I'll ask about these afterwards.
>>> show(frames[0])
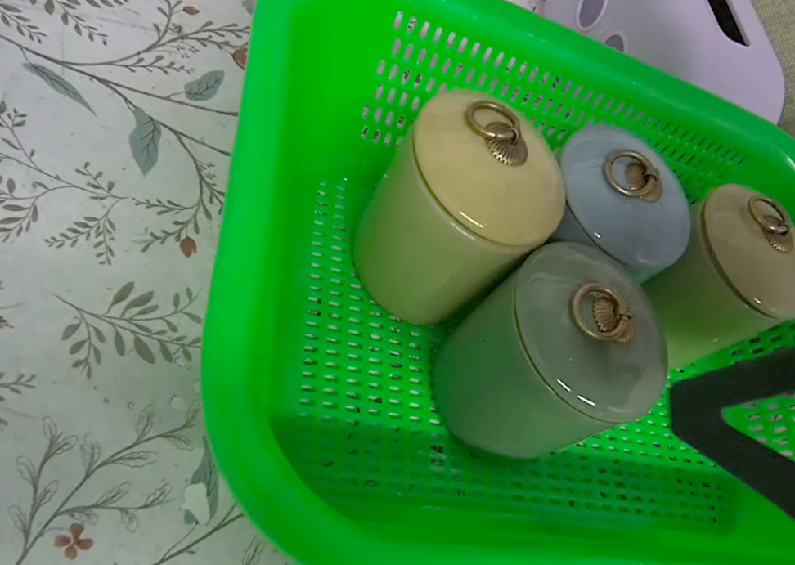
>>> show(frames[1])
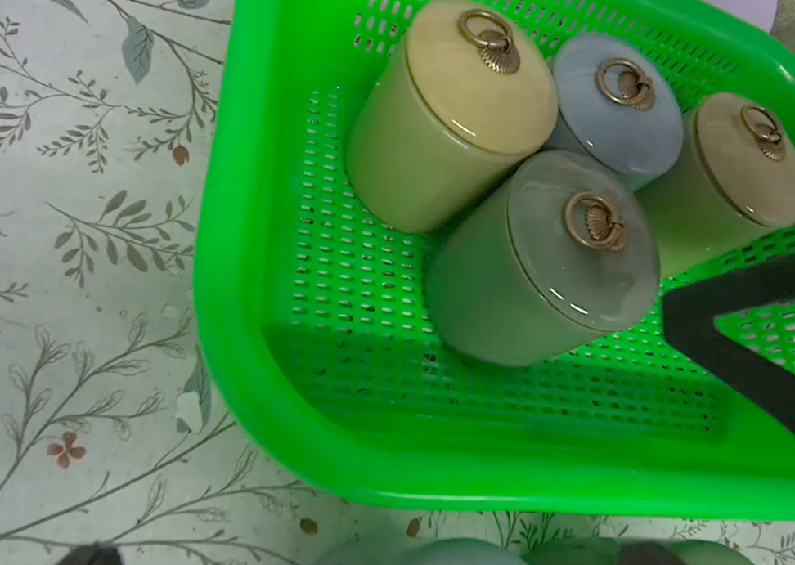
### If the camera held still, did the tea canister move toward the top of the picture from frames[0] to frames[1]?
yes

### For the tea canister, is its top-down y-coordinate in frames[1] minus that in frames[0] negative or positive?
negative

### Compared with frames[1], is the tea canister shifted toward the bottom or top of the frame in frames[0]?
bottom

